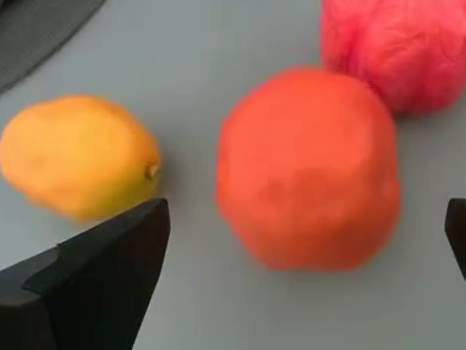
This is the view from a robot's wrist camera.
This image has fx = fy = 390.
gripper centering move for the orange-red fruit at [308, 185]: right 2 mm; up 5 mm
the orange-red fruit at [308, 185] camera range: 120 mm
